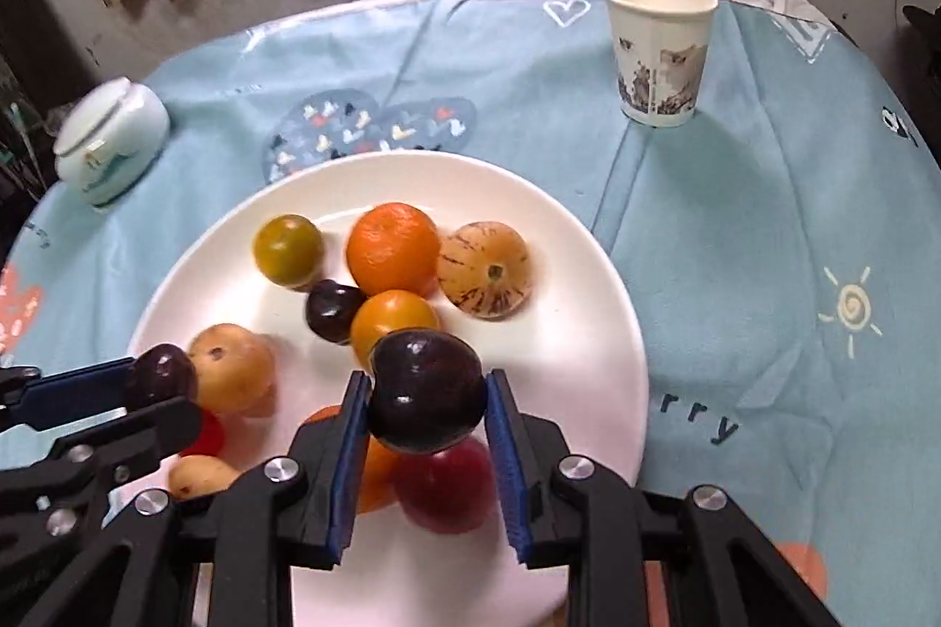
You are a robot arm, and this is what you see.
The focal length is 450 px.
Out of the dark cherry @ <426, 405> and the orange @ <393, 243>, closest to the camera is the dark cherry.
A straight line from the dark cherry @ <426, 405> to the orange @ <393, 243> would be 10.0 cm long.
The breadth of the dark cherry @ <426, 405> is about 2.9 cm.
